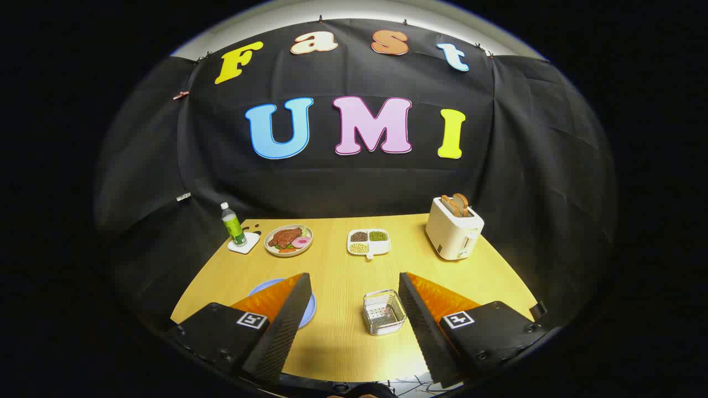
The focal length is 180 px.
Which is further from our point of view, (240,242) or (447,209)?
(240,242)

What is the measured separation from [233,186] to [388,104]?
89.7cm

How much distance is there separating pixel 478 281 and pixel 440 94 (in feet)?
2.91

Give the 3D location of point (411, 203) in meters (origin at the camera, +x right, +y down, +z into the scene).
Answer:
(0.265, -0.019, 0.896)

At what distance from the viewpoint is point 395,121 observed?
69.8cm

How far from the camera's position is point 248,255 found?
600 millimetres

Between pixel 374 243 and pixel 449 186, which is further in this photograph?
pixel 449 186

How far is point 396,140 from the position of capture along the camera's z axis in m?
0.74

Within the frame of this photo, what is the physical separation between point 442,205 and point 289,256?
577mm

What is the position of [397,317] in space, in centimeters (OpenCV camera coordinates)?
(8.9, 29.5, 34.1)

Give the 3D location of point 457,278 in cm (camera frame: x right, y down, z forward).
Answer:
(29.5, 25.0, 44.8)

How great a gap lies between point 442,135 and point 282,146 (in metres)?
0.74

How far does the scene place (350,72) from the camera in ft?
1.88

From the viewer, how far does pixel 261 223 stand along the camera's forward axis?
86.0cm

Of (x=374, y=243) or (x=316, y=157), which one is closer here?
(x=374, y=243)

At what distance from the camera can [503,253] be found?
32.21 inches

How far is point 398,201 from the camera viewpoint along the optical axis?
2.916 ft

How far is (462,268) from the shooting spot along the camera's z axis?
48.5 cm

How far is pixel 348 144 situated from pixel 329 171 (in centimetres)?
16.2

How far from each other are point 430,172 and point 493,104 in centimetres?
64.0

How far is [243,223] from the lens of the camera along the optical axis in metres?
0.86

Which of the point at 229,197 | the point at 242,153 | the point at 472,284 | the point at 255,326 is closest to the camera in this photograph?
the point at 255,326

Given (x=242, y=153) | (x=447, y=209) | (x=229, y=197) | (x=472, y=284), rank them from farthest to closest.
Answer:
(x=229, y=197), (x=242, y=153), (x=447, y=209), (x=472, y=284)
